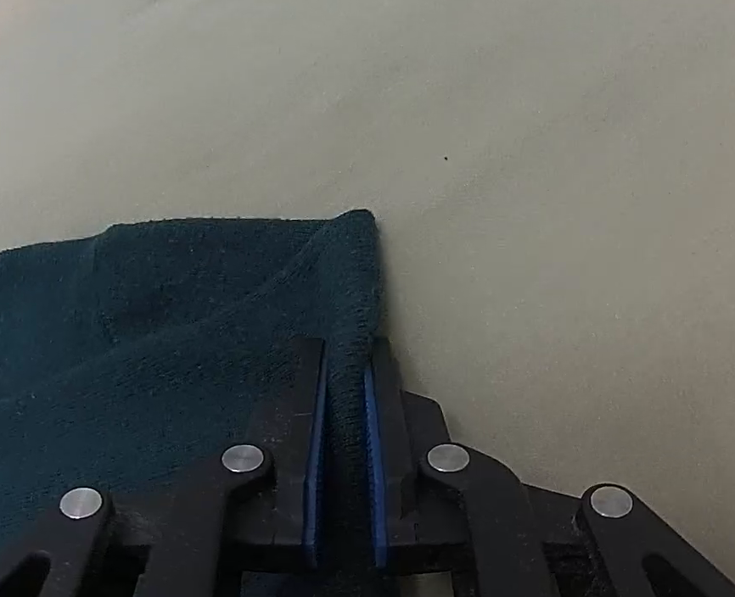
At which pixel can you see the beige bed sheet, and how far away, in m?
(618,103), 0.116 m

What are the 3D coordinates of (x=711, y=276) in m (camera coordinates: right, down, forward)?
(0.071, -0.002, 0.091)

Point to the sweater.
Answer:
[24, 383]

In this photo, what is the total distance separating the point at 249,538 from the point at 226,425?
5.1 centimetres

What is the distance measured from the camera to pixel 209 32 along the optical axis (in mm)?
204

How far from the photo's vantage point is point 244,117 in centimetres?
16.7

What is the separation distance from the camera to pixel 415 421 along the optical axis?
0.090 metres

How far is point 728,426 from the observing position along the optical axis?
79 millimetres

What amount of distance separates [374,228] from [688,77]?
9.6 centimetres

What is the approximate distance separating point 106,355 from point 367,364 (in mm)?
76

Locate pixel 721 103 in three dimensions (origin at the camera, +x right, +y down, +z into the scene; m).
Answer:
(0.092, -0.047, 0.104)

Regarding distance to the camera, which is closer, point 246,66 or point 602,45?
point 602,45

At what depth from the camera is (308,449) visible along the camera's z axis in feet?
0.267

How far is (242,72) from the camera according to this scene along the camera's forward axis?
0.591 ft

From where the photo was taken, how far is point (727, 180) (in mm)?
97

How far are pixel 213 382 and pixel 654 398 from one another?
0.097 meters

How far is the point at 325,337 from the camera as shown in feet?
0.379

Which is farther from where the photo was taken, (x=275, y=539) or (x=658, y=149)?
(x=658, y=149)
